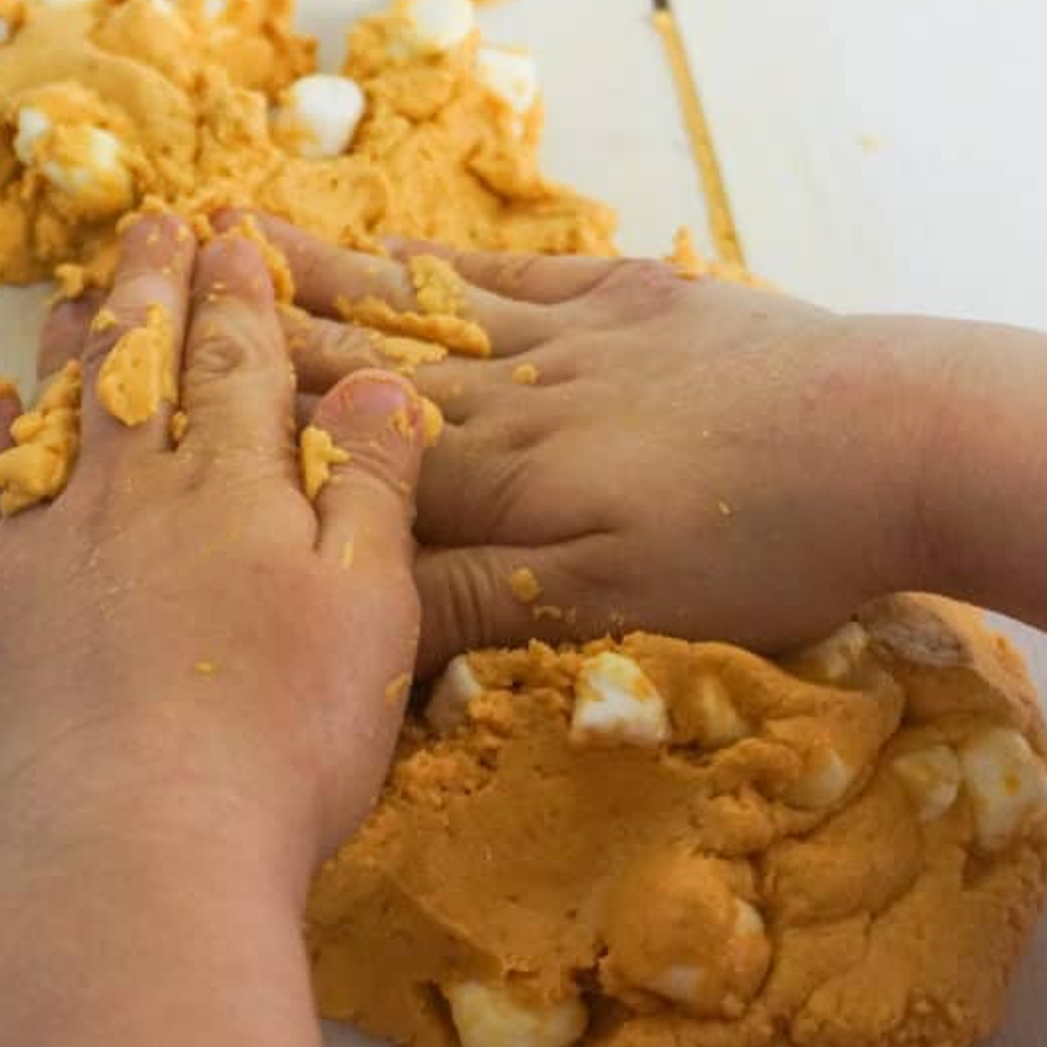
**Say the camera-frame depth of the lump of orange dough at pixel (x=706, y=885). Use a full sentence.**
The distance between the lens and the lump of orange dough at pixel (x=706, y=885) is 370 mm.

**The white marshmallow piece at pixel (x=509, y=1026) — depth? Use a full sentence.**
The depth of the white marshmallow piece at pixel (x=509, y=1026) is 371 mm.

